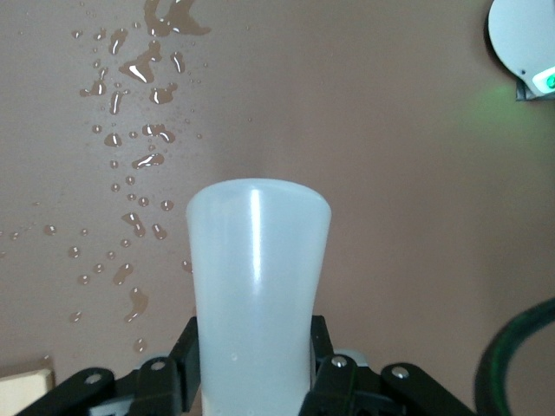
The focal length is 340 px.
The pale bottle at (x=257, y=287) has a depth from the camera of 4.5in.
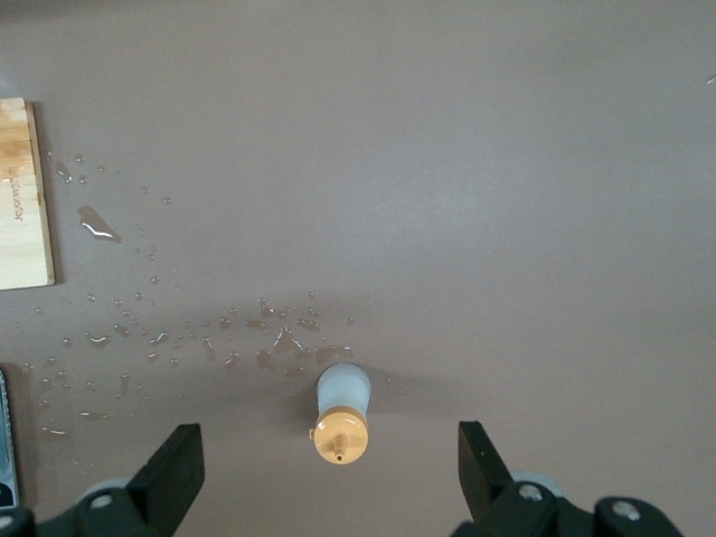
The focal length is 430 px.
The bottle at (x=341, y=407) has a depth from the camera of 17.4in.
